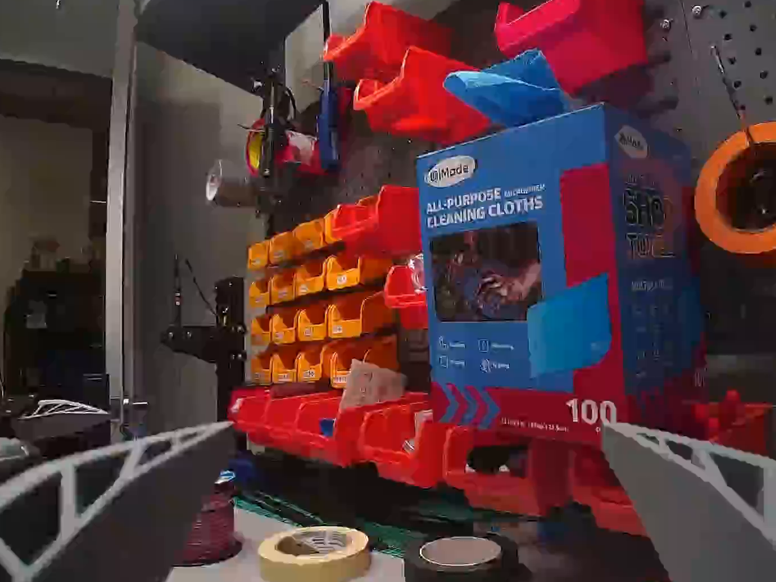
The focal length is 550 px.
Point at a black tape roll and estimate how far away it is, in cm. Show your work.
Position in the image: (445, 565)
Endpoints: (404, 571), (518, 563)
Size in the image = sqrt((518 - 404)**2 + (571 - 563)**2) = 114 px
True size ~ 10.6 cm
Distance from the camera = focal length * true size / size in the image = 550 * 10.6 / 114 = 51.1 cm
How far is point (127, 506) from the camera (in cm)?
7.5
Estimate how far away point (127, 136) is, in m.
1.596
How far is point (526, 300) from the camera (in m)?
0.412
